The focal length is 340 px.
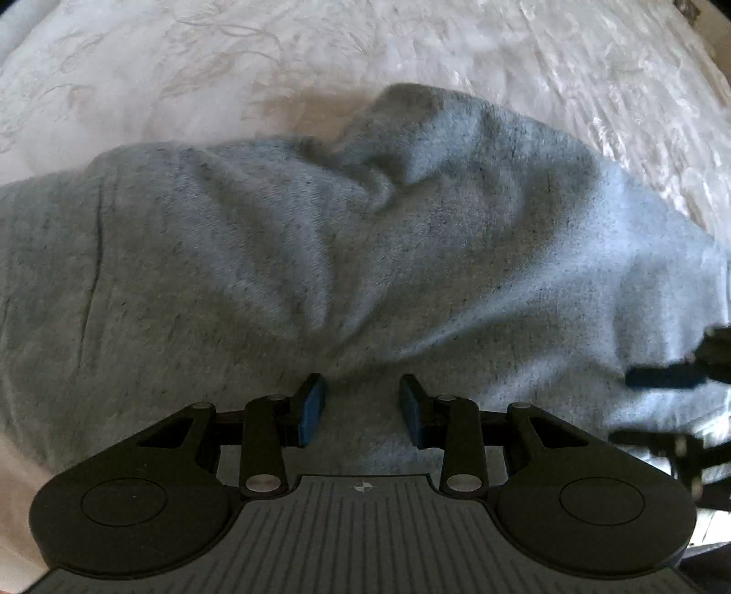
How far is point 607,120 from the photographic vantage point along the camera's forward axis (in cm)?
20.2

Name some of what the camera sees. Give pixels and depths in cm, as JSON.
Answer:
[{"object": "grey pants", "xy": [347, 247], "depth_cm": 14.1}, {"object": "white patterned bedspread", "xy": [526, 60], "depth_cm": 20.3}]

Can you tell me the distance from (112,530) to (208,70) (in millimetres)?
242

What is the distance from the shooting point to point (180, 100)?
0.17 metres

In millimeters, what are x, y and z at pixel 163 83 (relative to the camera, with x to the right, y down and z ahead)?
(-130, -148, 166)

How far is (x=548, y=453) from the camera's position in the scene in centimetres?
6.2

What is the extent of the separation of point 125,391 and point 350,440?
10.5cm

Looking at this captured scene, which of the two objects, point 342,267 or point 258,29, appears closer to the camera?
point 342,267

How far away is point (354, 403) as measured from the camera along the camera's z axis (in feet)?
0.43

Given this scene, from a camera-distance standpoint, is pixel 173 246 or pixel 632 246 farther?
pixel 632 246

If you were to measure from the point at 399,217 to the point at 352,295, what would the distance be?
4.0cm

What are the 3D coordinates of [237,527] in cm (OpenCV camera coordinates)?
(-2.0, 3.9, 4.6)

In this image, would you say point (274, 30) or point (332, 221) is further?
point (274, 30)

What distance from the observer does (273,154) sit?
0.15 m

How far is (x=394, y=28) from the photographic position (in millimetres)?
192

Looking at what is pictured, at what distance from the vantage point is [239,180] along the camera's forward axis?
0.449ft

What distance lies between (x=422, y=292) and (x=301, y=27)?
211 mm

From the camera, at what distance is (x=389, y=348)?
0.434 ft
